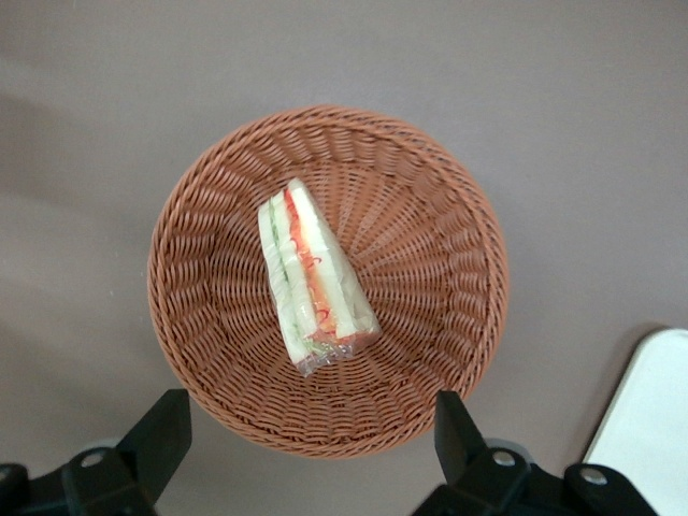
Along the camera's viewing axis, the sandwich is 0.28 m out.
The real width of the sandwich is roughly 0.06 m.
The distance between the lens and the round reddish-brown wicker basket is 0.37 m.
The distance separating the sandwich at (313, 280) and the round reddish-brown wicker basket at (430, 238) is roughly 0.13 m.
Along the camera's viewing axis, the cream tray is 0.41 m out.
